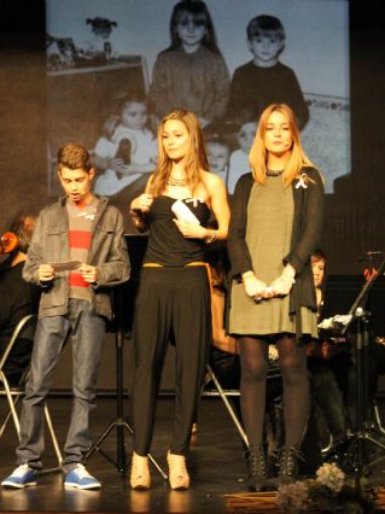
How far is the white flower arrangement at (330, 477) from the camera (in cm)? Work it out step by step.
Edges: (319, 467), (344, 485)
True size ≈ 10.6 cm
Size in the image = √((344 − 319)² + (485 − 467)²) = 31 px
Focal length ≈ 1890 px
Depth = focal length × true size / size in the image = 1890 × 10.6 / 31 = 646.3 cm
